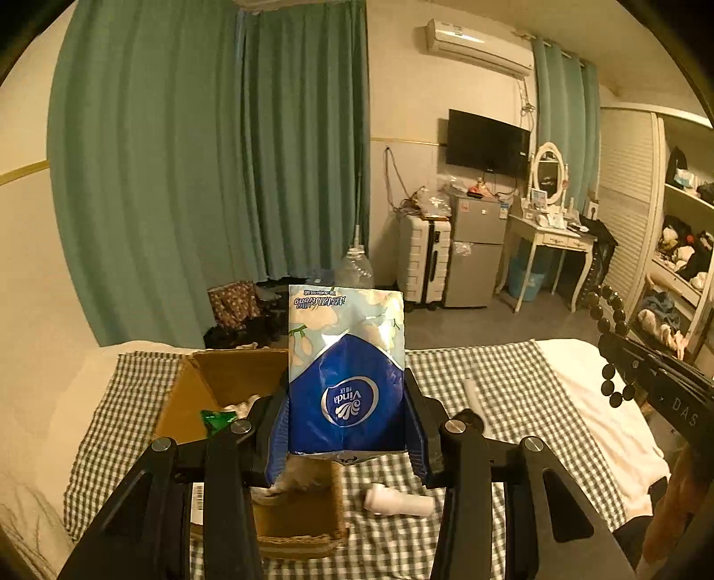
Which is at a greater distance from the camera, the checked cloth at (x=504, y=393) or the white tube at (x=399, y=507)? Answer in a sentence.
In this photo, of the checked cloth at (x=504, y=393) and the white tube at (x=399, y=507), the more distant one is the checked cloth.
I'd like the distance from the camera to the surface at (x=500, y=353). No need to be exact. Answer in a sentence.
Measured from the camera, the surface at (x=500, y=353) is 56 cm away.
I need to know which is nearer the camera, the white stick at (x=471, y=394) or the open cardboard box at (x=196, y=401). Answer in a sentence.
Comparing the white stick at (x=471, y=394) with the open cardboard box at (x=196, y=401), the nearer to the camera is the open cardboard box.
How much distance separates the camera from the surface at (x=487, y=161)? No need to be exact. Answer in a sentence.
From the viewpoint of this photo, the surface at (x=487, y=161) is 158 cm away.
Is the surface at (x=195, y=316) nearer the camera than the surface at (x=460, y=338), or is it the reverse? Answer in a sentence.
Looking at the surface at (x=195, y=316) and the surface at (x=460, y=338), the camera sits closer to the surface at (x=195, y=316).
Tell which is farther away: the surface at (x=405, y=477) or the surface at (x=226, y=134). Answer in a sentence.
For the surface at (x=405, y=477) versus the surface at (x=226, y=134), the deeper object is the surface at (x=226, y=134).
Estimate depth: the surface at (x=535, y=117). No need to be exact. Answer in a sentence.
The surface at (x=535, y=117) appears at a camera distance of 140 cm.
